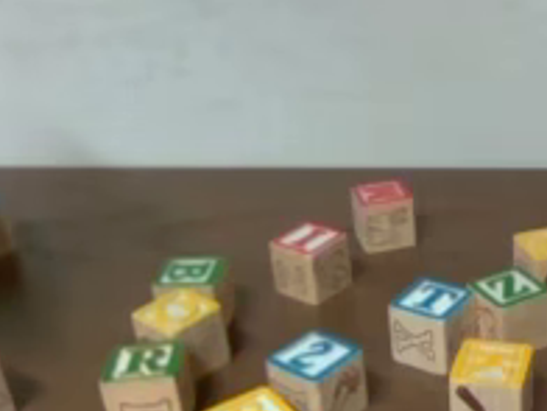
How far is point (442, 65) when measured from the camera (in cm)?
60.0

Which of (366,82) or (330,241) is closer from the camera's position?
(330,241)

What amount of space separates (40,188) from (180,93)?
0.115 meters

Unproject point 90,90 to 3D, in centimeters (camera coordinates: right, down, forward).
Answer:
(-11.7, -7.5, 67.2)

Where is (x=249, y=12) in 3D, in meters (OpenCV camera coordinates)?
(-0.011, -0.122, 0.619)

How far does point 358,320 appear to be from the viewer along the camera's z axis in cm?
46.3

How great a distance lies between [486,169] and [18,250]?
11.76 inches

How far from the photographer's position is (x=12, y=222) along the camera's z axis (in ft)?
2.048

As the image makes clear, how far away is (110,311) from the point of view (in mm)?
507

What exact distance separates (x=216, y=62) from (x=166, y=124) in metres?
0.060

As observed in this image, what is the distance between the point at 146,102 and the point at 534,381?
1.207 feet

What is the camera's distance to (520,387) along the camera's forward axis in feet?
1.133

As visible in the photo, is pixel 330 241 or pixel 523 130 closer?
pixel 330 241

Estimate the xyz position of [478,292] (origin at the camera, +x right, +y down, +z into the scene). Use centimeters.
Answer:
(9.4, 3.9, 41.0)

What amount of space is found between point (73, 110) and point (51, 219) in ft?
0.311

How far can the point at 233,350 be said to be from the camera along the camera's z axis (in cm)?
45.4

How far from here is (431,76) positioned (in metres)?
0.604

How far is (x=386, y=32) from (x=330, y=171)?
104 mm

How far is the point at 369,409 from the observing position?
39.5 cm

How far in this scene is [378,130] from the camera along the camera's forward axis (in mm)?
629
